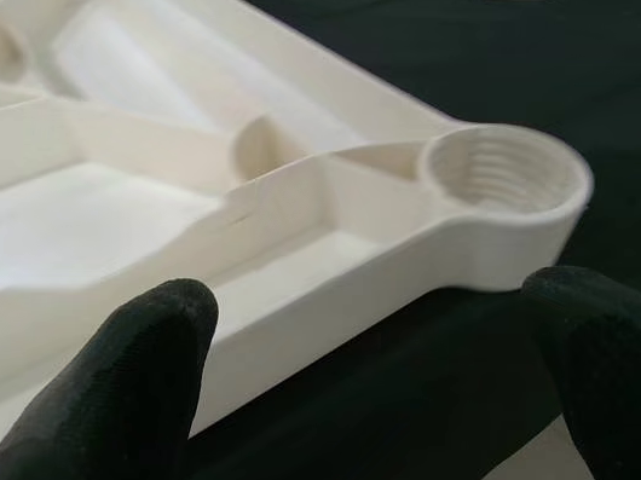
* **depth at the spot at pixel x=162, y=441:** 74 millimeters
* **farther object (the spot at pixel x=517, y=174 | the spot at pixel x=51, y=410):** the spot at pixel x=517, y=174
* **nearest to cam (the spot at pixel x=367, y=357|the spot at pixel x=50, y=399):** the spot at pixel x=50, y=399
